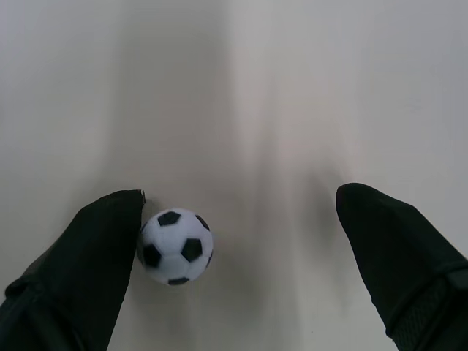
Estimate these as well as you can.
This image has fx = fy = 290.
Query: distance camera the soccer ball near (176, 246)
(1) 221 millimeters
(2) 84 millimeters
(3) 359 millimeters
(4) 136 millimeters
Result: 2
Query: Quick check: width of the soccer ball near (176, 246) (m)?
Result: 0.023 meters.
